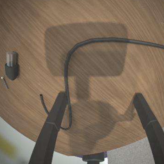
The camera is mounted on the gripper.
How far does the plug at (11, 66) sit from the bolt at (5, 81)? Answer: Around 2 inches, point to point.
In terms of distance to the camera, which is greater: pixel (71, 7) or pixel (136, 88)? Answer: Pixel (136, 88) is deeper.
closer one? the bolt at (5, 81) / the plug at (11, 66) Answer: That would be the plug.
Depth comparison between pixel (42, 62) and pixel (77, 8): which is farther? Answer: Pixel (42, 62) is the farther one.
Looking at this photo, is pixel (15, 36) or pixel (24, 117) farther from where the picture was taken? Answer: I think pixel (24, 117).
